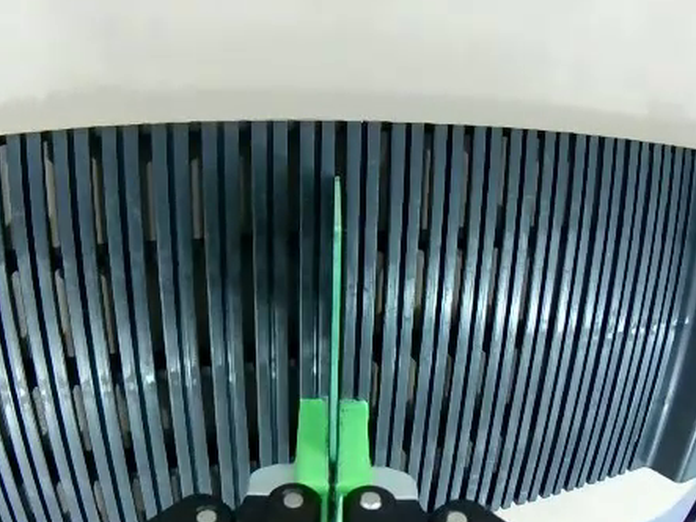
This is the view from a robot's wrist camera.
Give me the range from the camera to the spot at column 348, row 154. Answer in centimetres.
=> 18.6 centimetres
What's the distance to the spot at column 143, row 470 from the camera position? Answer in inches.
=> 7.7 inches
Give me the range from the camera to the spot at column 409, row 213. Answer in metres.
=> 0.198 metres
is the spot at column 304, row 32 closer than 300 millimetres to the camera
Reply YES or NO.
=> YES
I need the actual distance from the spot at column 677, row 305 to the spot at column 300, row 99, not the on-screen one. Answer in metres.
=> 0.209 metres
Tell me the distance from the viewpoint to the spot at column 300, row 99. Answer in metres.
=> 0.198 metres
